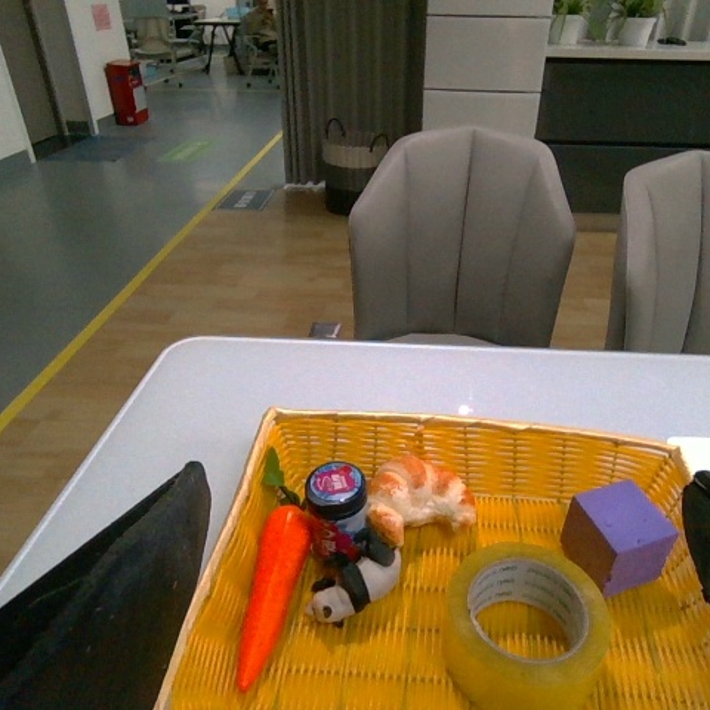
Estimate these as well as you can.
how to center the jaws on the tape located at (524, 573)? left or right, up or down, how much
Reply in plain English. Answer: Adjust 9.2 cm to the right and 27.7 cm down.
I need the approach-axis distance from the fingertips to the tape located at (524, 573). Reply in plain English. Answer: 21.6 cm or so.
